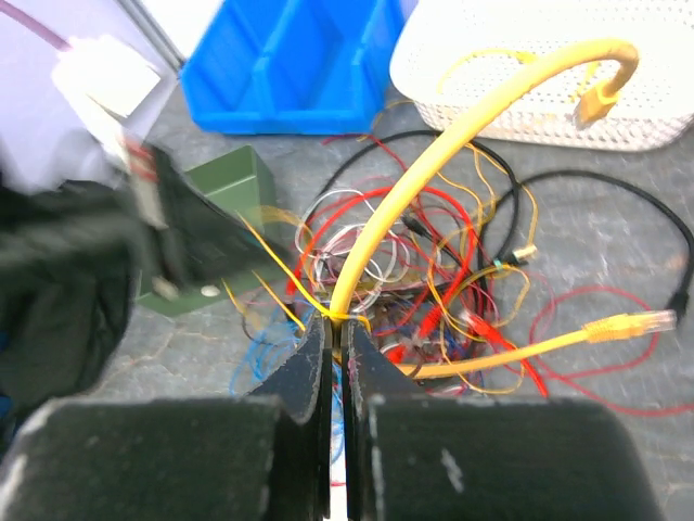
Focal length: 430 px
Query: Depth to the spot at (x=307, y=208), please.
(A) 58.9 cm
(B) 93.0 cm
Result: A
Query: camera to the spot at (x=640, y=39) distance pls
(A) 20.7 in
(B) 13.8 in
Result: A
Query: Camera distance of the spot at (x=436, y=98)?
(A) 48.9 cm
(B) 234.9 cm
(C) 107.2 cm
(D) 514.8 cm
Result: A
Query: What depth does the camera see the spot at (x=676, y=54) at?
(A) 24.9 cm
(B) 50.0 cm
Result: B
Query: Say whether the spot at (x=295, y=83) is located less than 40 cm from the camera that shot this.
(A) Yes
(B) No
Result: B
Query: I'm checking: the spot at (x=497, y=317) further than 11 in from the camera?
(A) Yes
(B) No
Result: A
